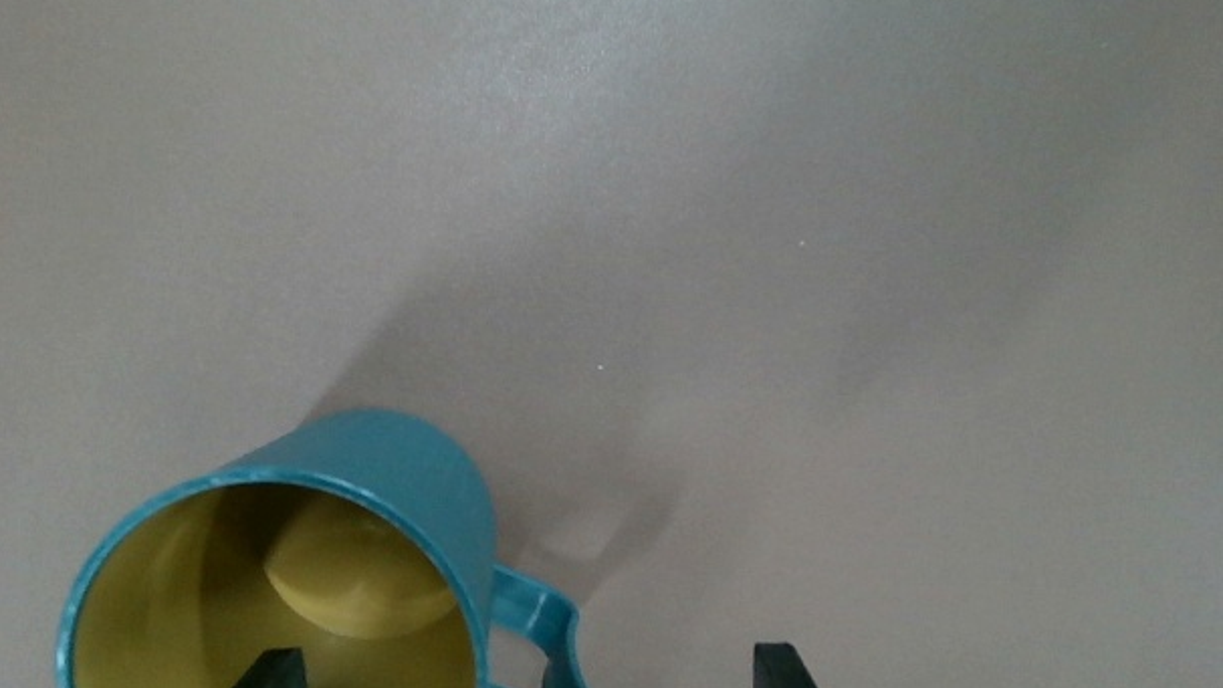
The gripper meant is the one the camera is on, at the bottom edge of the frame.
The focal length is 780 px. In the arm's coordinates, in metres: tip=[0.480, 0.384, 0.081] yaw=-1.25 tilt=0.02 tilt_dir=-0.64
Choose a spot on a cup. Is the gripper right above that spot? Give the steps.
Cup: at (342, 543)
Spot straight below the gripper: (540, 542)
Gap right in the image ≈ -0.056 m
Gap up in the image ≈ 0.005 m
Image right, in the arm's axes = (cos(yaw), sin(yaw)) = (cos(-1.25), sin(-1.25)) = (0.315, -0.949)
Image up, in the arm's axes = (-sin(yaw), cos(yaw)) = (0.949, 0.315)
Move = gap right × image right + gap up × image up = -0.056 × (0.315, -0.949) + 0.005 × (0.949, 0.315) = (-0.013, 0.055) m
New position = tip + move = (0.480, 0.384) + (-0.013, 0.055) = (0.467, 0.439) m
Length of the move = √((-0.013)² + 0.055²) = 0.057 m
Lined up (within 0.02 m)? 0.057 ≥ 0.02, so no
